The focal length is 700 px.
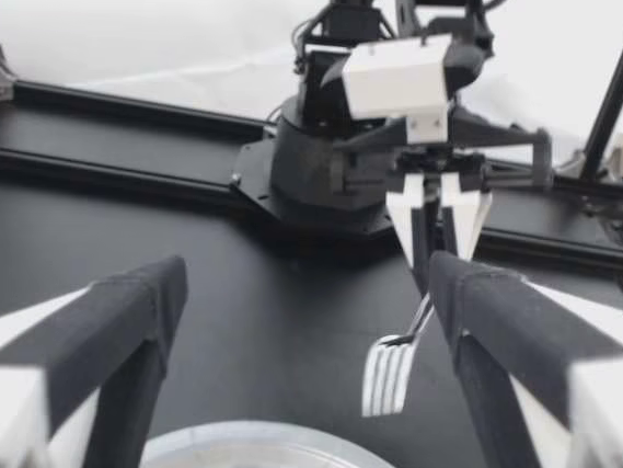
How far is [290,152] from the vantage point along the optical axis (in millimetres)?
662

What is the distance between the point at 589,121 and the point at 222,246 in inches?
22.20

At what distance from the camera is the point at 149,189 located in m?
0.700

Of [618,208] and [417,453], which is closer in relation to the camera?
[417,453]

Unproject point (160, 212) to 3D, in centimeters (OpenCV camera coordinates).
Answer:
(-14.6, -2.1, 67.7)

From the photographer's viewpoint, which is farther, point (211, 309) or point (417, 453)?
point (211, 309)

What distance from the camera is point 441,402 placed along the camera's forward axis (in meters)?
0.516

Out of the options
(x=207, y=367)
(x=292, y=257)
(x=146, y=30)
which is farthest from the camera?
(x=146, y=30)

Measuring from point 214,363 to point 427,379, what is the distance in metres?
0.163

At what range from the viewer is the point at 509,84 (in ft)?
3.100

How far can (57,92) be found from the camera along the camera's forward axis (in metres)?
0.837

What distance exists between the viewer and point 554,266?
694 millimetres

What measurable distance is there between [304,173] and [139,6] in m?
0.409

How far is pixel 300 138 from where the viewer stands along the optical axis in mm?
646

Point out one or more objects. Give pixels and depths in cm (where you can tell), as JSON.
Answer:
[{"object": "fork", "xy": [390, 375]}, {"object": "plate", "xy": [266, 458], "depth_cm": 44.0}]

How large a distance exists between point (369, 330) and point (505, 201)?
304 millimetres

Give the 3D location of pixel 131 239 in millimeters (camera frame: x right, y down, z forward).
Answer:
(-162, 5, 633)

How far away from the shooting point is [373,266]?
2.132 ft
